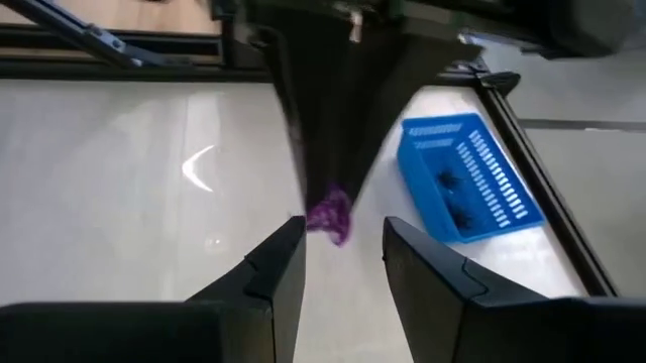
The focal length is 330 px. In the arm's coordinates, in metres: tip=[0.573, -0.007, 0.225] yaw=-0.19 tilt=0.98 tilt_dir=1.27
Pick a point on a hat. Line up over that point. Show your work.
Hat: pixel (330, 218)
Where the gripper would land: (293, 343)
Error right in the image ≈ -0.006 m, after correcting for the viewing angle (in raw pixels, the point is right of the landing spot)
Error up in the image ≈ 0.011 m
Image right, in the arm's axes = (cos(yaw), sin(yaw)) = (cos(-0.19), sin(-0.19)) = (0.982, -0.189)
Image up, in the arm's axes = (-sin(yaw), cos(yaw)) = (0.189, 0.982)
Move = error right × image right + error up × image up = -0.006 × (0.982, -0.189) + 0.011 × (0.189, 0.982) = (-0.004, 0.012) m
Goal = tip + move = (0.573, -0.007) + (-0.004, 0.012) = (0.569, 0.005) m
Distance to move = √((-0.004)² + 0.012²) = 0.013 m
Lined up to begin with (within 0.02 m)? 0.013 < 0.02, so yes
